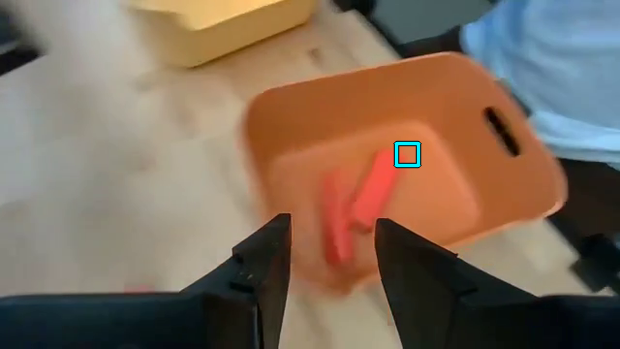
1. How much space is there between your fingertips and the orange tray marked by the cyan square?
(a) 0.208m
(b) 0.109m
(a)
